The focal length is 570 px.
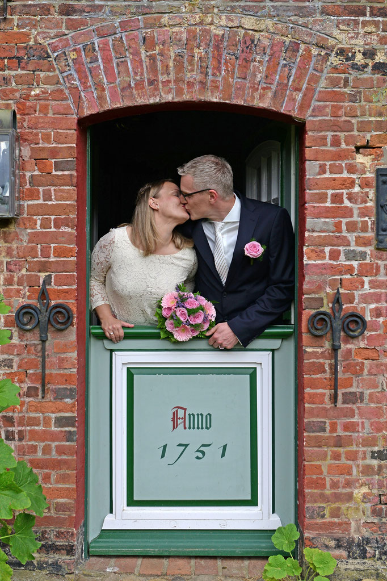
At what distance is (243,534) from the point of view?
3.74 meters

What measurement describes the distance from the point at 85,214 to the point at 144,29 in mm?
1192

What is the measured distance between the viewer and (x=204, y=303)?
373 cm

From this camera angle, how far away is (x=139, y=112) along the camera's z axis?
3.60 m

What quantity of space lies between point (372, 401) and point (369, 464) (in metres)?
0.39

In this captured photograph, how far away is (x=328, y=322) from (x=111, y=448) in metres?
1.65

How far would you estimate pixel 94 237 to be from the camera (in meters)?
4.45

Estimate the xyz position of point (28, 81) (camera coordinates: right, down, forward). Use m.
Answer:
(-1.01, -1.28, 3.49)

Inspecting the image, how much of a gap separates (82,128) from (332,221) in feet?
5.50

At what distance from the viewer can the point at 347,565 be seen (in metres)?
3.50

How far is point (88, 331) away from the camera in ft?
12.3

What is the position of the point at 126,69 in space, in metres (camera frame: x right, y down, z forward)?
(-0.40, -1.34, 3.45)

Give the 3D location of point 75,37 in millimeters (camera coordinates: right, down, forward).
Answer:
(-718, -1535, 3453)

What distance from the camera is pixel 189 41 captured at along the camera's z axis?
11.3 ft

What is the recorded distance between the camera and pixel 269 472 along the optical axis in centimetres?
377

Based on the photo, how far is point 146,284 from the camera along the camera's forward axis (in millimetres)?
3797

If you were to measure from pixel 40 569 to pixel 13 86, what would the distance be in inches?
118

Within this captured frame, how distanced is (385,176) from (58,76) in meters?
2.10
